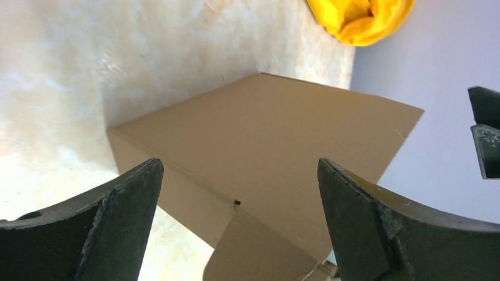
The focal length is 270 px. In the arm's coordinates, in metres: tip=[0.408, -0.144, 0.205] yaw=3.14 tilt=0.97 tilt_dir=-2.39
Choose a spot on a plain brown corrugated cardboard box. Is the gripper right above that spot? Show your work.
Plain brown corrugated cardboard box: at (239, 141)
Spot straight below the gripper: (102, 114)
Gap right in the picture ≈ 0.067 m
Gap up in the picture ≈ -0.016 m
Picture right, in the arm's axes = (cos(yaw), sin(yaw)) = (cos(3.14), sin(3.14)) = (-1.000, 0.002)
Picture up, in the arm's axes = (-sin(yaw), cos(yaw)) = (-0.002, -1.000)
Move = gap right · picture right + gap up · picture up = 0.067 · (-1.000, 0.002) + (-0.016) · (-0.002, -1.000) = (-0.067, 0.016) m
Target = tip + move = (0.408, -0.144) + (-0.067, 0.016) = (0.341, -0.128) m
Distance to move = √((-0.067)² + 0.016²) = 0.069 m
Lined up (within 0.02 m)? 0.069 ≥ 0.02, so no
